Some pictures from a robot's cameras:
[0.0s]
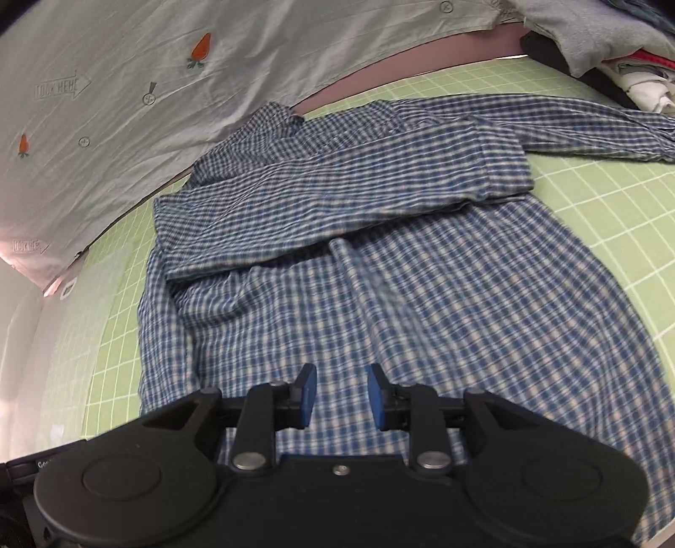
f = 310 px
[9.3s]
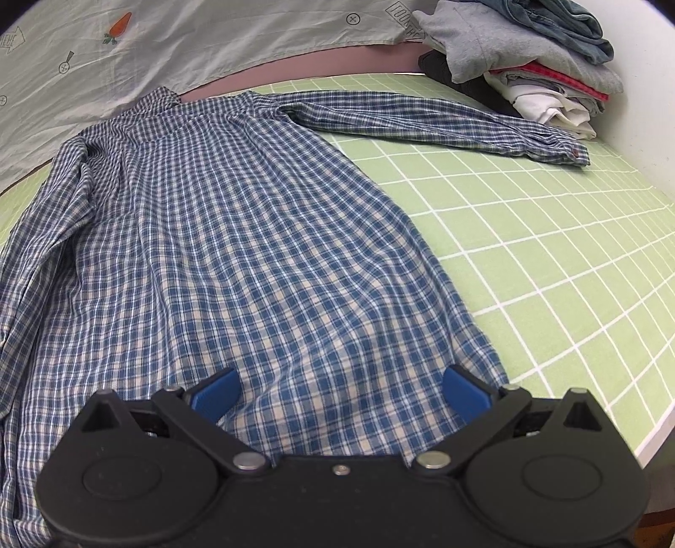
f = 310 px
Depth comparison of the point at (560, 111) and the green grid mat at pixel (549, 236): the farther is the point at (560, 111).
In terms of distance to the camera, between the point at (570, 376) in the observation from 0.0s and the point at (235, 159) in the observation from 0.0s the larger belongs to the point at (235, 159) in the observation from 0.0s.
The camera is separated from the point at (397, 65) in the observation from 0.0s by 0.46 metres.
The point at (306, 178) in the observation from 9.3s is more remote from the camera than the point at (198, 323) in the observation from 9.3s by 0.09 metres.
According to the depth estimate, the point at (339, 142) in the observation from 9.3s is 0.30 metres from the camera.
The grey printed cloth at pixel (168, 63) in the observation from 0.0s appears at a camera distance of 0.37 metres.
